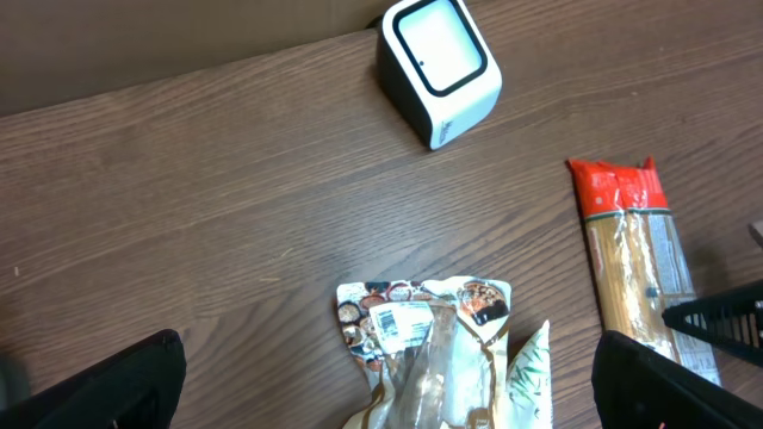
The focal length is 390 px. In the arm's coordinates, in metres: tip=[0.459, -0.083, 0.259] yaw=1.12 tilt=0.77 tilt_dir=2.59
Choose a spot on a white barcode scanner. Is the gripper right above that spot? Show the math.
White barcode scanner: pixel (435, 63)
Going straight down, the gripper lands at: (351, 343)
Gap right in the image ≈ 0.065 m
Gap up in the image ≈ 0.242 m
Image right, in the arm's axes = (cos(yaw), sin(yaw)) = (cos(1.12), sin(1.12)) = (0.436, 0.900)
Image up, in the arm's axes = (-sin(yaw), cos(yaw)) = (-0.900, 0.436)
Move = gap right × image right + gap up × image up = 0.065 × (0.436, 0.900) + 0.242 × (-0.900, 0.436) = (-0.189, 0.164) m
New position = tip + move = (0.459, -0.083) + (-0.189, 0.164) = (0.270, 0.081) m
Distance to move = √((-0.189)² + 0.164²) = 0.250 m
Lined up (within 0.02 m)? 0.250 ≥ 0.02, so no
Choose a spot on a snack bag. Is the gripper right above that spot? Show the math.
Snack bag: pixel (634, 246)
Going straight down, the gripper lands at: (351, 343)
Gap right in the image ≈ 0.266 m
Gap up in the image ≈ 0.090 m
Image right, in the arm's axes = (cos(yaw), sin(yaw)) = (cos(1.12), sin(1.12)) = (0.436, 0.900)
Image up, in the arm's axes = (-sin(yaw), cos(yaw)) = (-0.900, 0.436)
Move = gap right × image right + gap up × image up = 0.266 × (0.436, 0.900) + 0.090 × (-0.900, 0.436) = (0.035, 0.279) m
New position = tip + move = (0.459, -0.083) + (0.035, 0.279) = (0.494, 0.196) m
Distance to move = √(0.035² + 0.279²) = 0.281 m
Lined up (within 0.02 m)? 0.281 ≥ 0.02, so no
